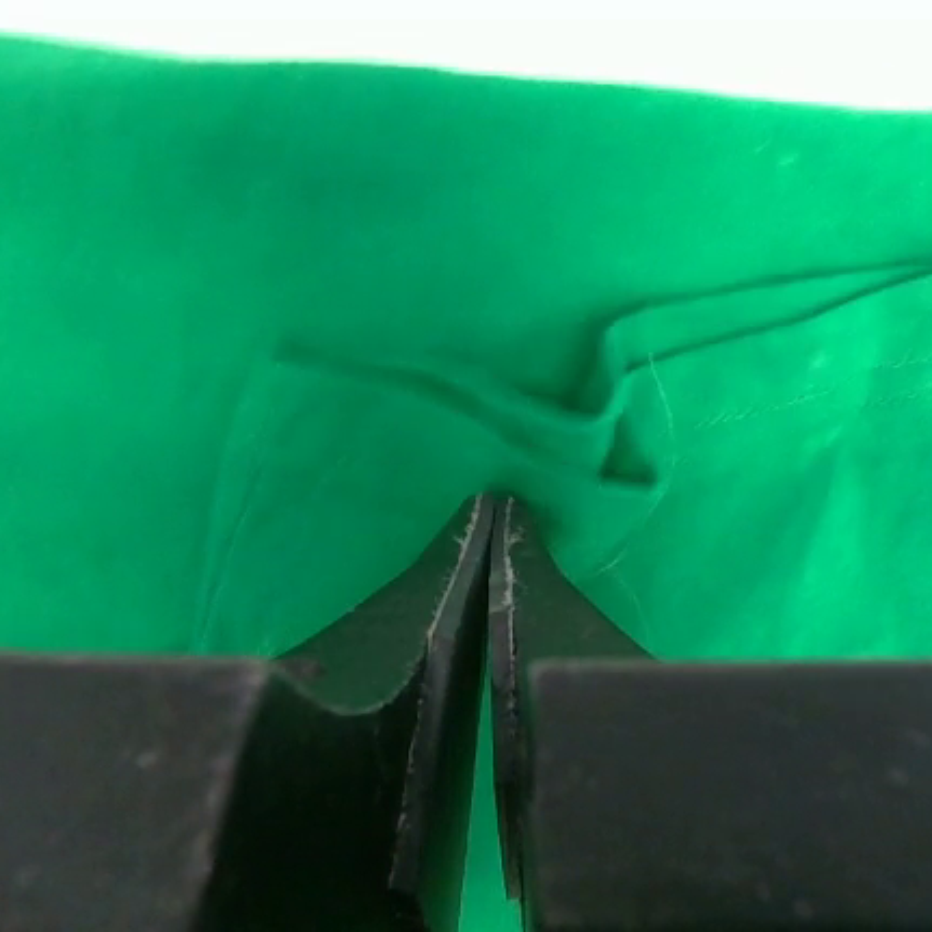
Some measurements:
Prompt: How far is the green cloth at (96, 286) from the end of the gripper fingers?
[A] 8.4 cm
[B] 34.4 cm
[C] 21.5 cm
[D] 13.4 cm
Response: A

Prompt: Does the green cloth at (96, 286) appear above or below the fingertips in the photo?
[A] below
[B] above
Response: B

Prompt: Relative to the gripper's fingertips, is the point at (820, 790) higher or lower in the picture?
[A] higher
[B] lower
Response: B

